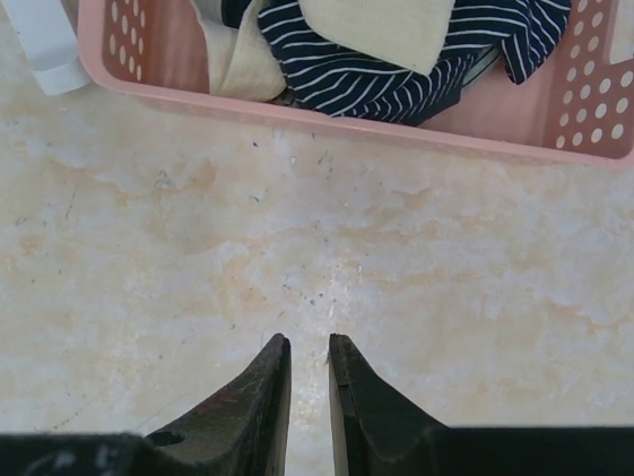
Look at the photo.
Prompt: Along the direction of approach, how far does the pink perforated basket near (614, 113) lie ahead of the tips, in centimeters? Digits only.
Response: 17.3

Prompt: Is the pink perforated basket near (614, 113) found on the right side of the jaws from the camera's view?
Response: yes

